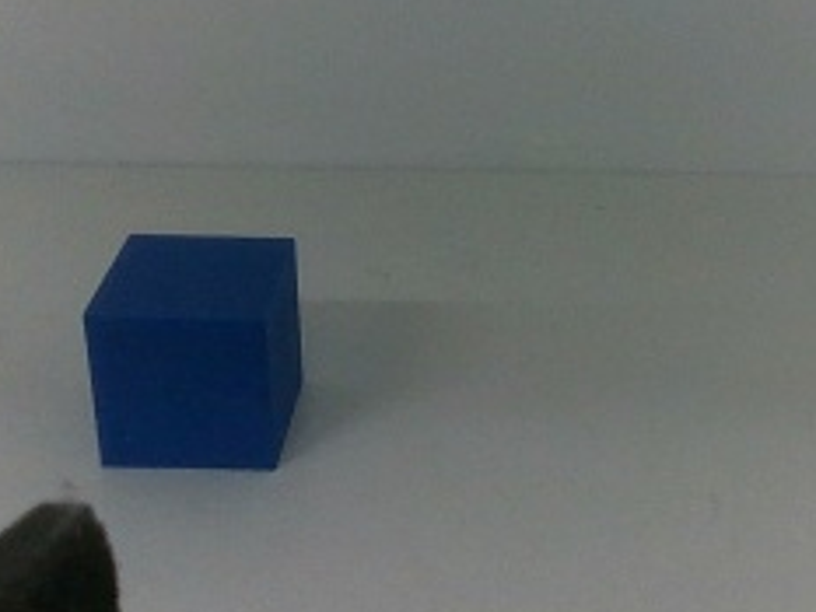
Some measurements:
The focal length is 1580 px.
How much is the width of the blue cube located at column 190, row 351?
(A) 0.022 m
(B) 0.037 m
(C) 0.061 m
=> (C) 0.061 m
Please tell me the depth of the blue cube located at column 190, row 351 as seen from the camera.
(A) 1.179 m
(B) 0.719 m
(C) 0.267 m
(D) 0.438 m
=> (D) 0.438 m
